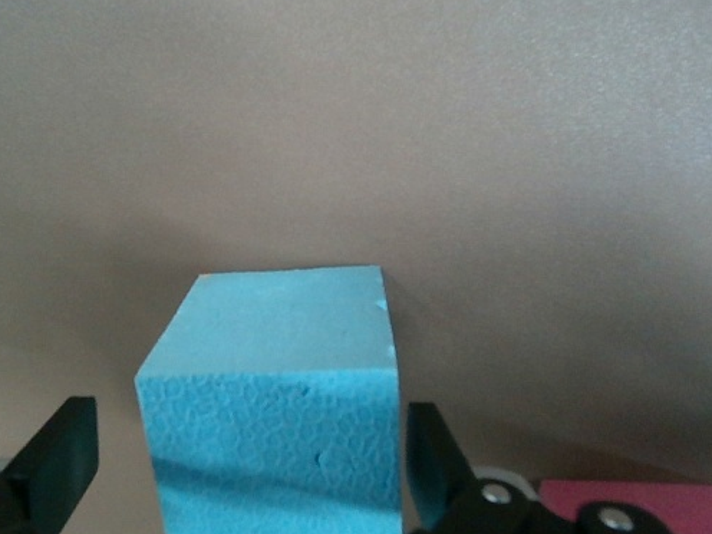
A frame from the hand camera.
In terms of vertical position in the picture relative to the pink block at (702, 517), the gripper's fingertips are further up.
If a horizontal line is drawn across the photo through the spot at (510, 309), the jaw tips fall below it.
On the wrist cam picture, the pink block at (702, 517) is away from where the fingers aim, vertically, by 0.034 meters down.
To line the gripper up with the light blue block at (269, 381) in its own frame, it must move 0.032 meters up.
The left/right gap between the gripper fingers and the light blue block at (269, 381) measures 0.006 meters to the right.
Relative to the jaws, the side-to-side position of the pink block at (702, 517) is 0.144 meters to the right.
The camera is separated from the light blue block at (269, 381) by 0.121 meters.
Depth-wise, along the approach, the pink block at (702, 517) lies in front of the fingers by 0.011 meters.
